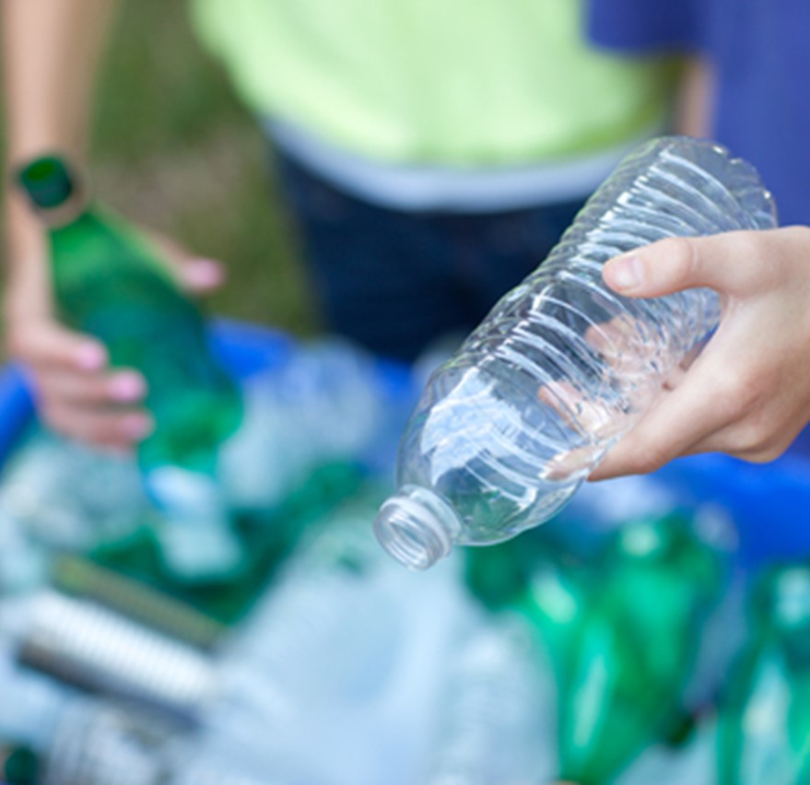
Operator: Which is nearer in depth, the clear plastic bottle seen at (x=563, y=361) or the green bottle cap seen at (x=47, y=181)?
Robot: the clear plastic bottle
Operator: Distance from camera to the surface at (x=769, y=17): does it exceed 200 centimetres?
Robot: no
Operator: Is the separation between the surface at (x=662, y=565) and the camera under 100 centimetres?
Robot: yes
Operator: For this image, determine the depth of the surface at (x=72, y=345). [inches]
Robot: roughly 34.7 inches
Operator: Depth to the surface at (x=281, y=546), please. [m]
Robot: roughly 0.926 metres
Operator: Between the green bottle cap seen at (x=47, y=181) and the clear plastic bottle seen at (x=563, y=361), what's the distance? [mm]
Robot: roughly 329 millimetres
